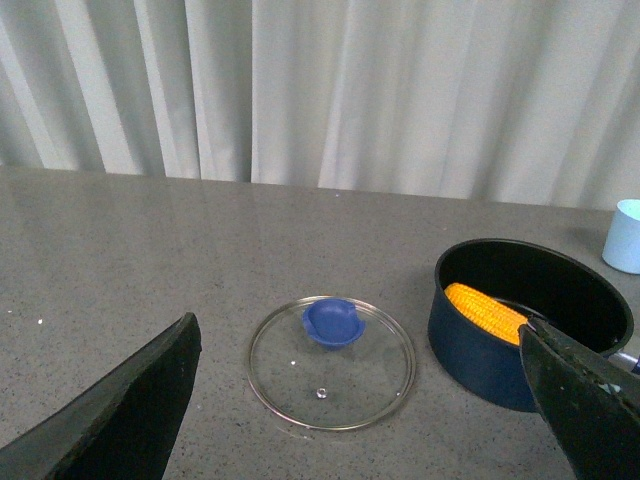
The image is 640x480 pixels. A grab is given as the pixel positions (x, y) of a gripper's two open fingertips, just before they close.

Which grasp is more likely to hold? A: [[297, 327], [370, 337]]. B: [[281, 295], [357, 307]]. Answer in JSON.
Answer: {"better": "A", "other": "misses"}

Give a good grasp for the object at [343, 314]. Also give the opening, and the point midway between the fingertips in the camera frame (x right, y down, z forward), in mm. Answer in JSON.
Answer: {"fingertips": [[291, 339], [373, 343]], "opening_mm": 78, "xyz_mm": [13, 91, 384]}

